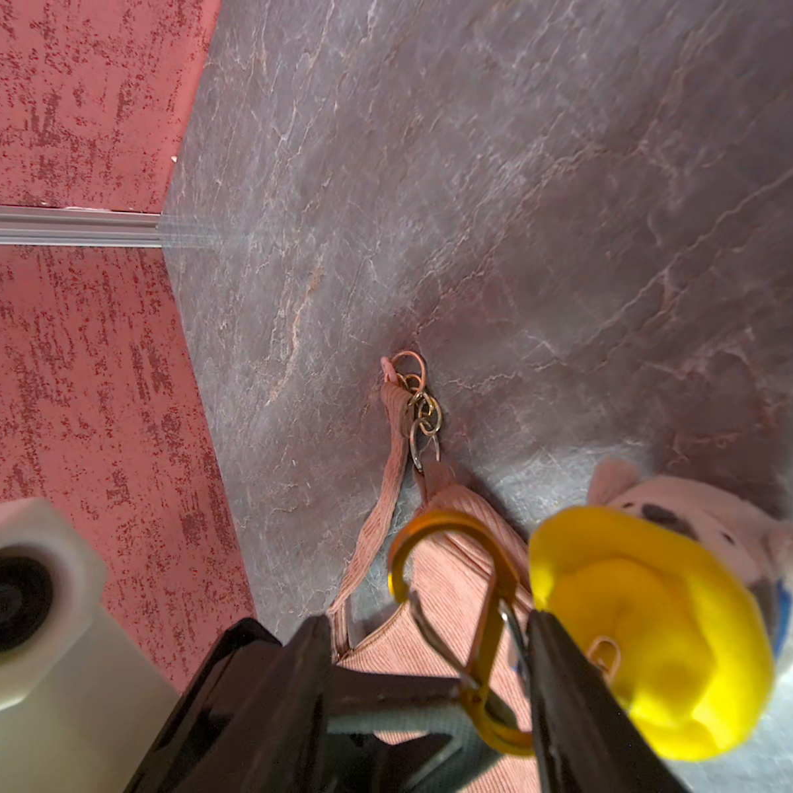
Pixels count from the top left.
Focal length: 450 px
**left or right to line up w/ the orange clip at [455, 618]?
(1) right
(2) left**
(1)

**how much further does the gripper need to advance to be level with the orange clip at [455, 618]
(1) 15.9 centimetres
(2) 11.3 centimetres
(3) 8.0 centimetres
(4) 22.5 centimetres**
(2)

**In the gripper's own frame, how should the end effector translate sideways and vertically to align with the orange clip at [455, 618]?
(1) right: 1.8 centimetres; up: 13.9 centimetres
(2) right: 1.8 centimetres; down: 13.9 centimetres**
(2)

